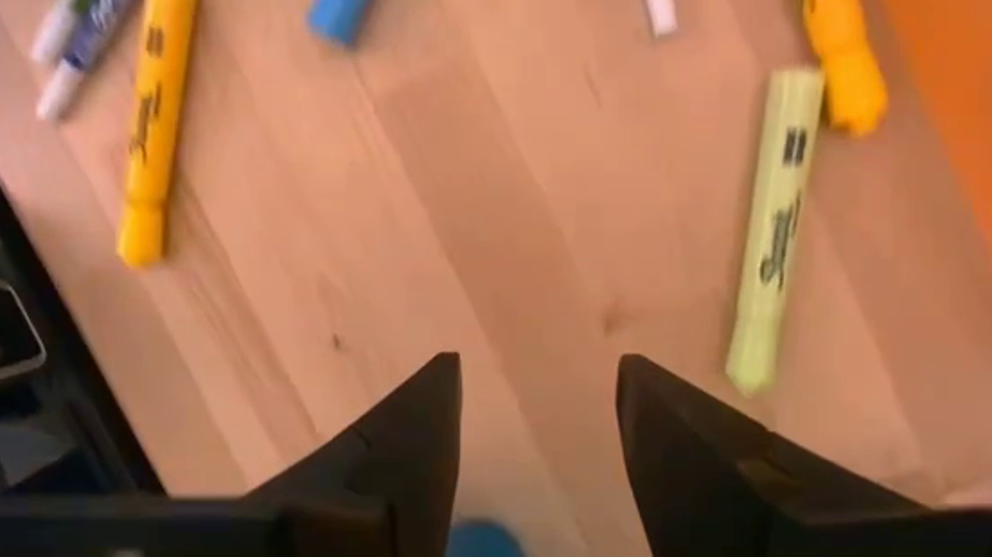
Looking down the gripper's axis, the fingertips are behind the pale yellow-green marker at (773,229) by 11.5 cm.
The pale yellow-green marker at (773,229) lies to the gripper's right.
